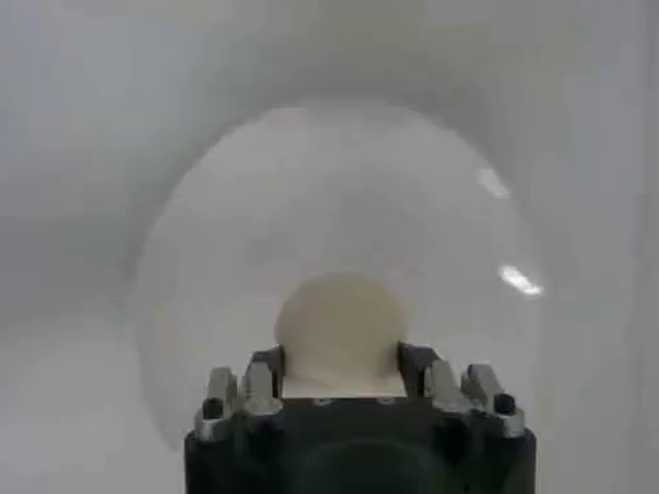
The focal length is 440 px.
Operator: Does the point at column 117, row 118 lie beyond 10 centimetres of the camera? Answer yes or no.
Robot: Yes
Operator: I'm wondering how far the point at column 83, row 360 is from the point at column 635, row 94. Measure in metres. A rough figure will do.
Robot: I get 0.52 metres.
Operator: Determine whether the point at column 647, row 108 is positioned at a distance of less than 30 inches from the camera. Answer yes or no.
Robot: Yes
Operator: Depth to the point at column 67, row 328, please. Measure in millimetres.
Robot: About 278 millimetres.
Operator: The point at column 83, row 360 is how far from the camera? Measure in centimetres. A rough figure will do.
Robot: About 28 centimetres.
